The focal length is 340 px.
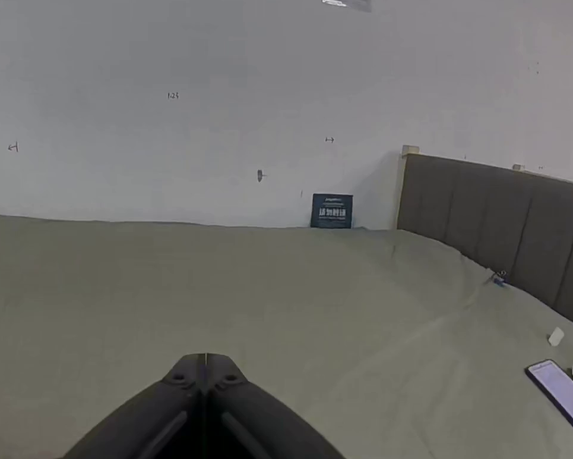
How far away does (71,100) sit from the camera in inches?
39.45

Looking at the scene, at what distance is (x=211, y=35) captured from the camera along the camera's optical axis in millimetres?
1087

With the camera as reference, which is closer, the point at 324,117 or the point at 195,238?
the point at 195,238

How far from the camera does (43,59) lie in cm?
92.1

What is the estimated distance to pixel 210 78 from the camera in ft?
3.711

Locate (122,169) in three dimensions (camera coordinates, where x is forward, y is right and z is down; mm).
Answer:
(1128, -602, -220)

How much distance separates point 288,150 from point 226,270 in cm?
64.7

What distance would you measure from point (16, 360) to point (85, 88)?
103.5 cm

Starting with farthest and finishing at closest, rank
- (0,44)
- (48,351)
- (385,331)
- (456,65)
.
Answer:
(456,65), (0,44), (385,331), (48,351)

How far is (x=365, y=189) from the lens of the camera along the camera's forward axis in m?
1.421

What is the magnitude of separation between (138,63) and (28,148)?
546 millimetres

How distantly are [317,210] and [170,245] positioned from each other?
2.141ft

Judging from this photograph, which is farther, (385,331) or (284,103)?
(284,103)

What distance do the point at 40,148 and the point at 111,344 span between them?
99.6cm

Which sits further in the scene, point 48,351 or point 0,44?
point 0,44

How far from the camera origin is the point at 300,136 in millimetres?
1285

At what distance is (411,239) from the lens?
1159 mm

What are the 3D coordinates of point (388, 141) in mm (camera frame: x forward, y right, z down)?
(1395, 448, -366)

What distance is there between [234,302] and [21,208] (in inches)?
41.03

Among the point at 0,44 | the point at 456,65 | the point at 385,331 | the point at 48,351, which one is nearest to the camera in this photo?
the point at 48,351

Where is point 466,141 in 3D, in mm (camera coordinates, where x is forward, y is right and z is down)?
(1520, 911, -407)

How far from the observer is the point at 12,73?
2.932ft

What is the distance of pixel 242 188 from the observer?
1.276 m
